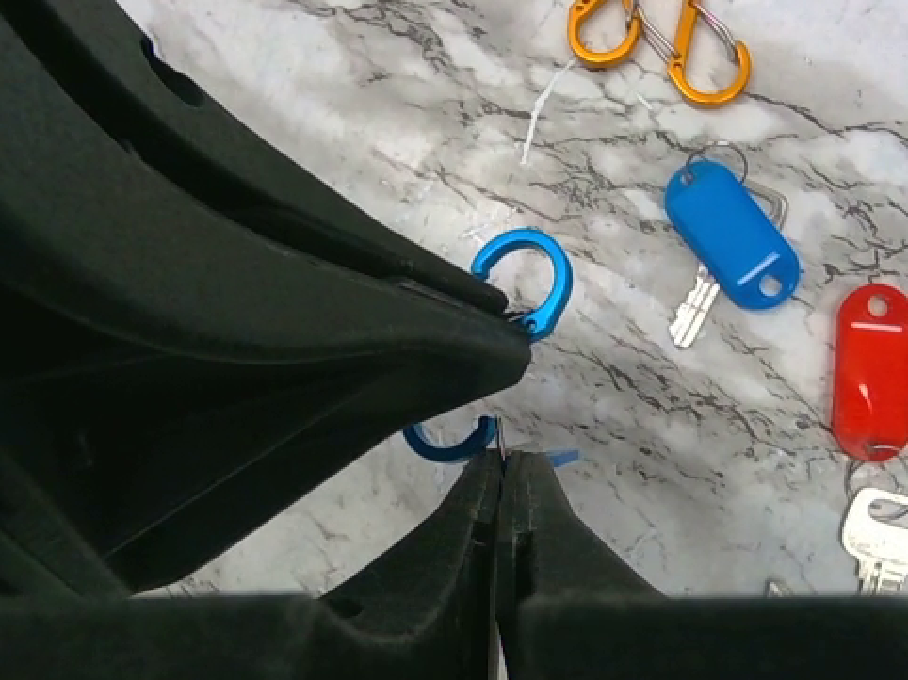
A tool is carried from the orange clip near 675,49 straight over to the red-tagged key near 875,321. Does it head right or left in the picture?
Right
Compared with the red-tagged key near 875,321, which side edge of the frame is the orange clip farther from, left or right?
Right
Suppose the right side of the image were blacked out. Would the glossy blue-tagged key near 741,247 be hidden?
Yes
